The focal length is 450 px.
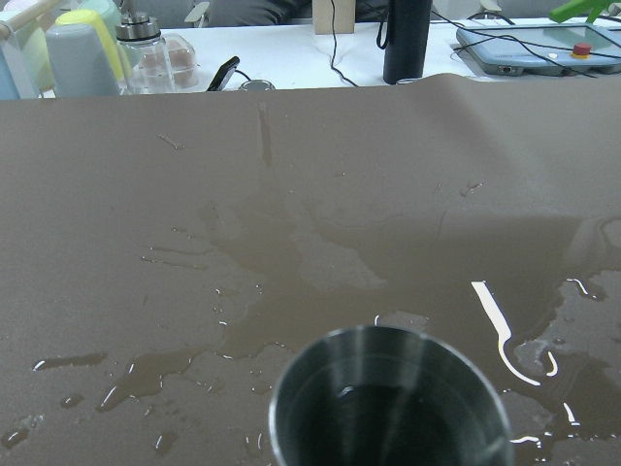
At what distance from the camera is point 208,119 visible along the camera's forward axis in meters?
0.46

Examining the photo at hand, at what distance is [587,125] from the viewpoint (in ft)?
1.47

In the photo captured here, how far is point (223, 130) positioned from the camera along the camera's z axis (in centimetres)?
44.5

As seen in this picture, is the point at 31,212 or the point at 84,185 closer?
the point at 31,212

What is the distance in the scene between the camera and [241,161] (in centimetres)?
39.8

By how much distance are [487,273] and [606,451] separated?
115 mm

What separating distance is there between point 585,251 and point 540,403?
0.13m

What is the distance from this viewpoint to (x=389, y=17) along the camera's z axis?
0.75 metres

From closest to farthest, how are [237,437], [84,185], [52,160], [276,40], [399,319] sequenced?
[237,437] < [399,319] < [84,185] < [52,160] < [276,40]

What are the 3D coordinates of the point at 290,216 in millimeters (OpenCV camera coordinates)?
(-15, -14, 334)

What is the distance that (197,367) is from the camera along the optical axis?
0.23 meters

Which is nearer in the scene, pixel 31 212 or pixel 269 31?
pixel 31 212

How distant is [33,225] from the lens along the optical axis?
1.077 ft

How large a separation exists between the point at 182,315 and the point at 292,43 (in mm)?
880

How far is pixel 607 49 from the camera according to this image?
85.8cm

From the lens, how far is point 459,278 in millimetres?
283

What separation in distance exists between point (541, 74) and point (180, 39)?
66.4 cm

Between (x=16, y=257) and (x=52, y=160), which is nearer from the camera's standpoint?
(x=16, y=257)

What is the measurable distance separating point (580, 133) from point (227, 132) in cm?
34.2

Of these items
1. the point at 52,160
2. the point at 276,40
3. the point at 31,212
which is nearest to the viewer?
the point at 31,212

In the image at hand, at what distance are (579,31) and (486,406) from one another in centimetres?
111.0

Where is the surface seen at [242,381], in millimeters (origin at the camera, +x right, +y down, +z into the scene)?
(-35, 73, 228)

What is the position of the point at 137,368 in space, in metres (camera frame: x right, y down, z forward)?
(-0.090, 0.069, 0.234)
